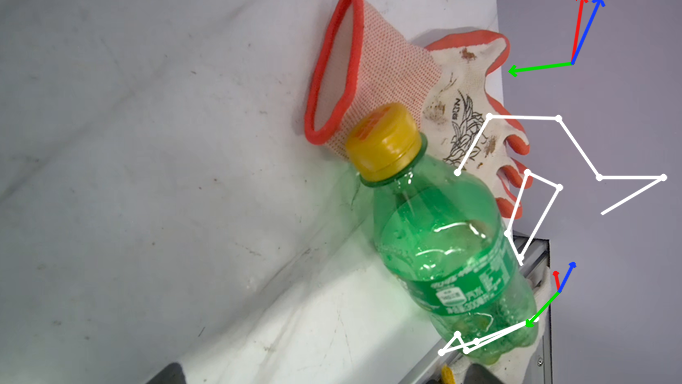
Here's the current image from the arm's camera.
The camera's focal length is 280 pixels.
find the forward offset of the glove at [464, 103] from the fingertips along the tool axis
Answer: 12.8 centimeters.
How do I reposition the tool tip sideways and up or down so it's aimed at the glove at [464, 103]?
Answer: 9.1 centimeters right, 7.2 centimeters up.
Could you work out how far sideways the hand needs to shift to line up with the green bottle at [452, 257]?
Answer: 5.4 centimeters right.
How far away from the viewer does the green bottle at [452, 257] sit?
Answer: 11.5 centimeters.
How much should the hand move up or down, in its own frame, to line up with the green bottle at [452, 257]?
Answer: 2.4 centimeters up.
